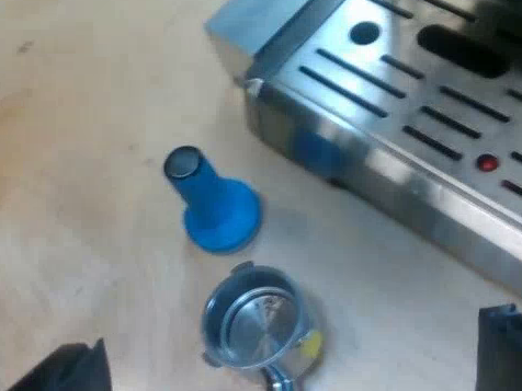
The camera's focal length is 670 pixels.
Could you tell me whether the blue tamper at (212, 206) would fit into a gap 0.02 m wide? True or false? False
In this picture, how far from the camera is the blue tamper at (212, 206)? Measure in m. Maybe 0.392 m.
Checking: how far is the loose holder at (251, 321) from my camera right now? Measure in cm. Somewhere near 37.4 cm.
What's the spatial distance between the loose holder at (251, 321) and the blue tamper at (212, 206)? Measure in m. I get 0.071 m.
